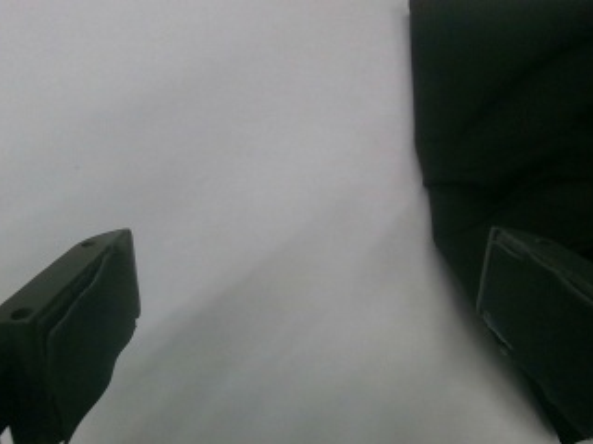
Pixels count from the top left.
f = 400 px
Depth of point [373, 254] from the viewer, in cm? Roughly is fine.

Roughly 15 centimetres.

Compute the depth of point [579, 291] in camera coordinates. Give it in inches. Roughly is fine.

Roughly 3 inches.

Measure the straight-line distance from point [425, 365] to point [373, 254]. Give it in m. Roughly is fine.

Roughly 0.04 metres.

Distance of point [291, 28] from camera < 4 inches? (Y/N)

N.

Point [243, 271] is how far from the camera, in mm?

Roughly 142 millimetres.

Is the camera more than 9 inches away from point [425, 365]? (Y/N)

N.

